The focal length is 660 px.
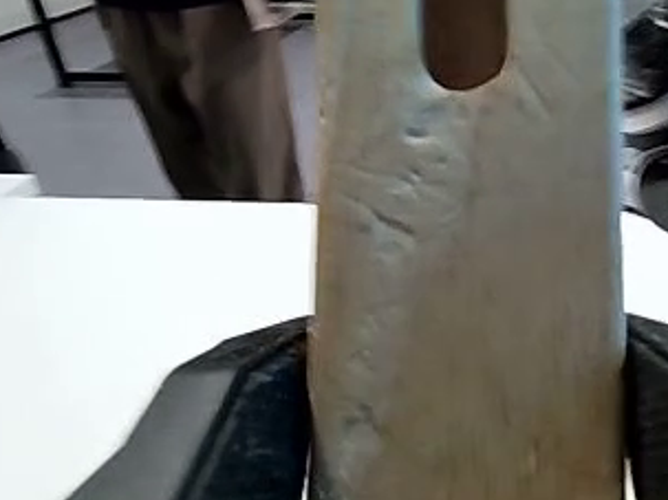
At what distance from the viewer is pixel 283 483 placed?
0.080 meters

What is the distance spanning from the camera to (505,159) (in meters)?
0.082

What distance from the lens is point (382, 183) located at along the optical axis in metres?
0.084

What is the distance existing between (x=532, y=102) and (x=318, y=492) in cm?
5.5

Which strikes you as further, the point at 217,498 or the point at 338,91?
the point at 338,91

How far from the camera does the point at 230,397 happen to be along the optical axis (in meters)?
0.074

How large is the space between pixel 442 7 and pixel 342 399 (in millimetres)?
56

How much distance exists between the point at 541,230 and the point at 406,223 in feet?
0.055

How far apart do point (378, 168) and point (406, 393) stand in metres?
0.028

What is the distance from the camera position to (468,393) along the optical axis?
79mm

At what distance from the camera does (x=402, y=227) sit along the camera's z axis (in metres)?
0.083

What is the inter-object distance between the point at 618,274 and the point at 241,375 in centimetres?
4.7

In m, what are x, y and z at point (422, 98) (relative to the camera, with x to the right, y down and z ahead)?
(0.011, -0.019, 0.085)

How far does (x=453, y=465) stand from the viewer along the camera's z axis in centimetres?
7.8

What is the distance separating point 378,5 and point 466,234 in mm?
31

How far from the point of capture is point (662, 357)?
73mm

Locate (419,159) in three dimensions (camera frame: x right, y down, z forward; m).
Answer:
(0.011, -0.011, 0.084)

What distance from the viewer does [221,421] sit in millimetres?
70

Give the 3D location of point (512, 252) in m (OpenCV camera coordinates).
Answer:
(0.022, 0.000, 0.080)
